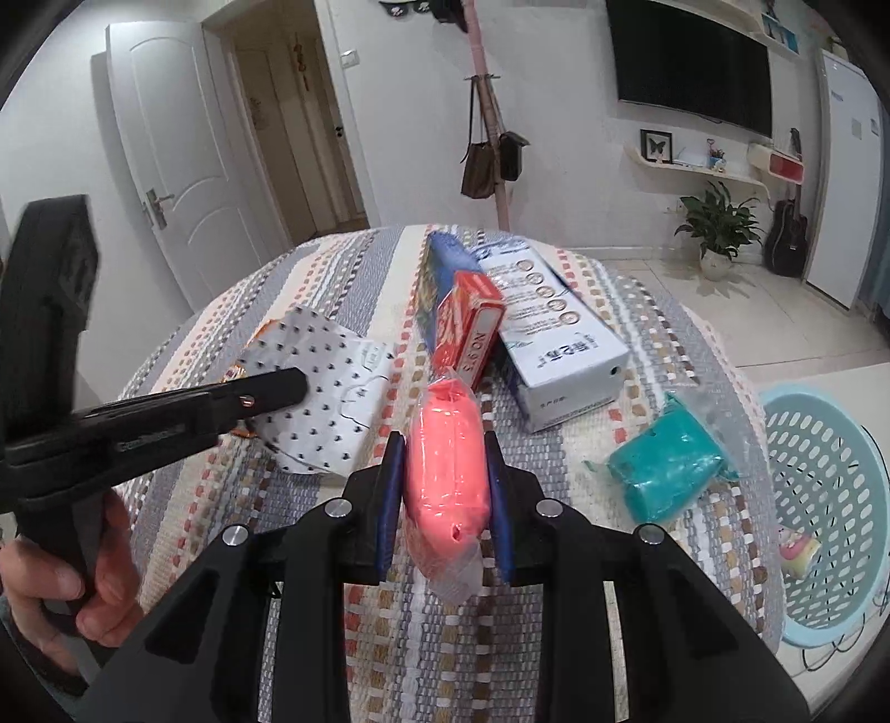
Measured from the camera, the plant at (724,227) is one hundred eighteen centimetres away.
In the real scene, the plant at (724,227) and the pink plastic-wrapped packet at (446,485) are separated by one hundred ninety centimetres, point to point.
Width-wise, the pink plastic-wrapped packet comes in at two centimetres.
In this image, the depth of the pink plastic-wrapped packet is roughly nine centimetres.
